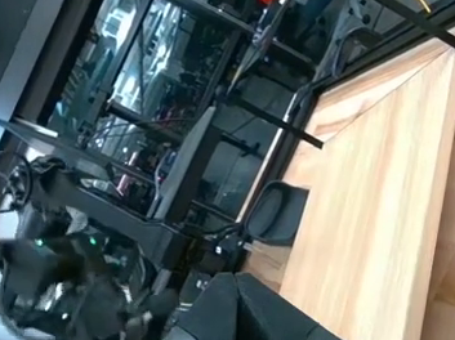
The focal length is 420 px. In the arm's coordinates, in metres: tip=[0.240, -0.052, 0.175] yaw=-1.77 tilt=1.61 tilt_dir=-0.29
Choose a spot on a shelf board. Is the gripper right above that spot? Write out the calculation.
Shelf board: at (383, 205)
Spot straight below the gripper: right of the image
Error right in the image: about 0.035 m, after correcting for the viewing angle (in raw pixels, the point is left of the landing spot)
Error up in the image: about 0.226 m
Image right, in the arm's axes = (cos(yaw), sin(yaw)) = (cos(-1.77), sin(-1.77)) = (-0.198, -0.980)
Image up, in the arm's axes = (-sin(yaw), cos(yaw)) = (0.980, -0.198)
Move = error right * image right + error up * image up = 0.035 * (-0.198, -0.980) + 0.226 * (0.980, -0.198) = (0.215, -0.079) m
Goal = tip + move = (0.240, -0.052) + (0.215, -0.079) = (0.455, -0.131) m
Distance to move = sqrt(0.215^2 + (-0.079)^2) = 0.229 m
Lined up (within 0.02 m)? 0.229 >= 0.02, so no
